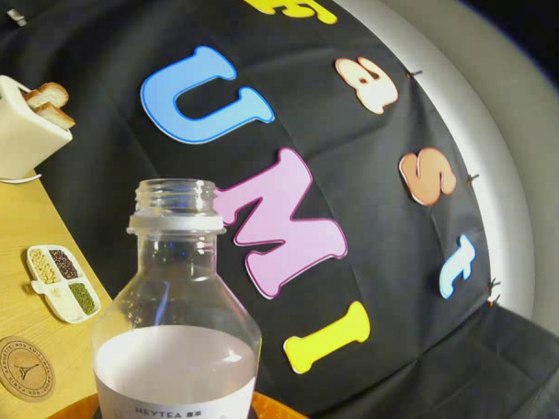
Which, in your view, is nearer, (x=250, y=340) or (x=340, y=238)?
(x=250, y=340)

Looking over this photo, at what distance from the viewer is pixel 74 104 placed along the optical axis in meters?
0.60

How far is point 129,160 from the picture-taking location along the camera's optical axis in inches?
25.22

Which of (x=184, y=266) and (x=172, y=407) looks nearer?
(x=172, y=407)

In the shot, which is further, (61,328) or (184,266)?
(61,328)

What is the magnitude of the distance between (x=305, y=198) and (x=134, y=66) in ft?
1.97

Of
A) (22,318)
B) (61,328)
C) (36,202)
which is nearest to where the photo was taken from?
(22,318)

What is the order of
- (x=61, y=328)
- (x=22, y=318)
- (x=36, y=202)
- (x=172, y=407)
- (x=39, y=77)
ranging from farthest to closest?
(x=39, y=77)
(x=36, y=202)
(x=61, y=328)
(x=22, y=318)
(x=172, y=407)

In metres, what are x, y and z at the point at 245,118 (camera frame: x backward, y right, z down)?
(-0.742, -0.071, -0.266)

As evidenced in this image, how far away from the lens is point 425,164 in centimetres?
96.0

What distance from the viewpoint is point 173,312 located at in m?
0.08

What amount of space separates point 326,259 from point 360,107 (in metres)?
0.54

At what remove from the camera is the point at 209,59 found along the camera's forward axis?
727 millimetres

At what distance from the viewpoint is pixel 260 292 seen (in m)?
0.73

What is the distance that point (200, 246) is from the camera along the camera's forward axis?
9.5cm

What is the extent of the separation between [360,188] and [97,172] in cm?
68.7

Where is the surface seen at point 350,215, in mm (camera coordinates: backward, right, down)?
(-826, 199, 12)

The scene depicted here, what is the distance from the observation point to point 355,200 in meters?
0.83

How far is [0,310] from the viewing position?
209 millimetres

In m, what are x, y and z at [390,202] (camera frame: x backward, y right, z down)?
(-0.883, 0.341, -0.038)

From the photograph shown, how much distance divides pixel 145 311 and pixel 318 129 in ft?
2.63

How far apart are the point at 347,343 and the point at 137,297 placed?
882 mm

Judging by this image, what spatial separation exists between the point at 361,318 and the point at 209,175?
2.064 ft
